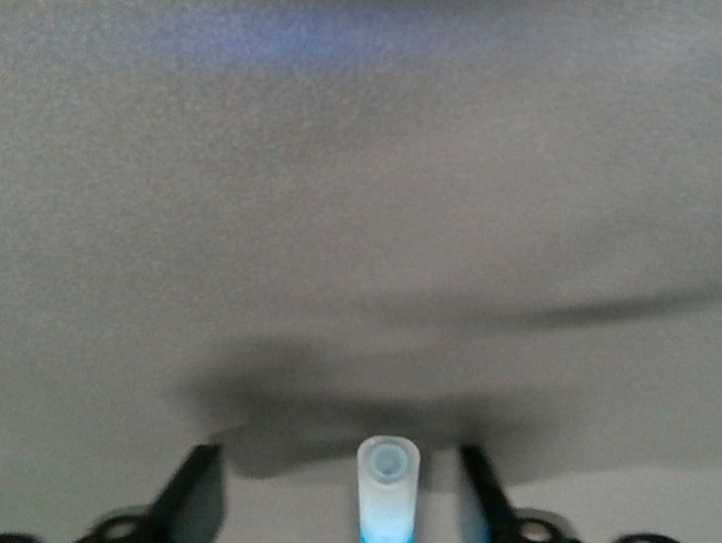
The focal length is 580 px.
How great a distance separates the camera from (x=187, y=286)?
11.4cm

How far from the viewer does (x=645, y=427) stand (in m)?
0.14

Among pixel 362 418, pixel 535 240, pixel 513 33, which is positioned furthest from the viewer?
pixel 362 418

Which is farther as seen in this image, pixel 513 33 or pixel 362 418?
pixel 362 418

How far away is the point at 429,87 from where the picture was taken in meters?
0.09

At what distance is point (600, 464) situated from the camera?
146 mm

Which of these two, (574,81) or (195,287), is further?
(195,287)

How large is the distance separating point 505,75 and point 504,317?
49 mm

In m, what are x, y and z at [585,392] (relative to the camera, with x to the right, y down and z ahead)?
(0.050, 0.027, 0.128)

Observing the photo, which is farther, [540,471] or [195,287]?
[540,471]

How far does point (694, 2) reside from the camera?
0.08 m

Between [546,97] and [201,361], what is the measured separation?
0.09 meters

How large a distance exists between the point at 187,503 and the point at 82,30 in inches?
3.88

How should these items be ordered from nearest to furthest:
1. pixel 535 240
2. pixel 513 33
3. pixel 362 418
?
pixel 513 33
pixel 535 240
pixel 362 418

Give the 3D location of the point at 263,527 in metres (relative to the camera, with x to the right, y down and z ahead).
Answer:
(-0.029, 0.077, 0.174)

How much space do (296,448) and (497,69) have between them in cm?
10.3

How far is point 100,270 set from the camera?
4.43 inches

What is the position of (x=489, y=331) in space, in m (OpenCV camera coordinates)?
(0.026, 0.012, 0.118)

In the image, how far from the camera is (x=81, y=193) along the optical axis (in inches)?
4.00

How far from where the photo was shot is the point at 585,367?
0.12m

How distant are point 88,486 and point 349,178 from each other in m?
0.13

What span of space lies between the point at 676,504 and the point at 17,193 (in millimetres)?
175

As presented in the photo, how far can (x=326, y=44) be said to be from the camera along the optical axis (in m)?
0.08
